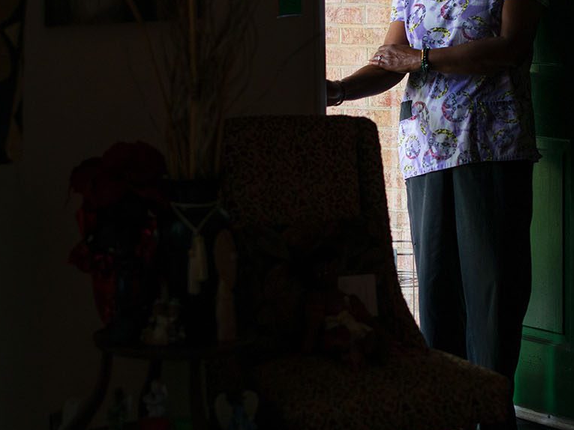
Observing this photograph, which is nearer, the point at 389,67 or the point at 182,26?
the point at 182,26

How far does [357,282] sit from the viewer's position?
337 cm

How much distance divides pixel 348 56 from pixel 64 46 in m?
1.49

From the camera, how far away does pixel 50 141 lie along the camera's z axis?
10.4 feet

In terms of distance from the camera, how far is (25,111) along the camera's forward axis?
310 centimetres

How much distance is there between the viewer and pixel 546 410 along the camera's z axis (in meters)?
4.42

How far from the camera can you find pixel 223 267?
2.84 meters

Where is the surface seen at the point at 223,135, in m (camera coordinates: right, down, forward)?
(-0.14, -0.18, 3.32)

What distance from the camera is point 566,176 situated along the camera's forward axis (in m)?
4.28

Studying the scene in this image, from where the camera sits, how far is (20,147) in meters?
2.86

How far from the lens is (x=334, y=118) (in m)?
3.44

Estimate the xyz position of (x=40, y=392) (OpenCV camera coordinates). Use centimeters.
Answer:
(-53, 38, 319)

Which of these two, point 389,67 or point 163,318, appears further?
point 389,67

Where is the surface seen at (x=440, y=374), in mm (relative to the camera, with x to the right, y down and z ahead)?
(335, 348, 3149)

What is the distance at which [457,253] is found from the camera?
13.6ft

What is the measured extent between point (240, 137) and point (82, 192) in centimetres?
63

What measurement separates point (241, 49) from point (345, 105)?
100 centimetres

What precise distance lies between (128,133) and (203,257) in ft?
2.16

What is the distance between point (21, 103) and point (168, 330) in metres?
0.54

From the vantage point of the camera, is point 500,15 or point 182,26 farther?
point 500,15

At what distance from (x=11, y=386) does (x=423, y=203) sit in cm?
147
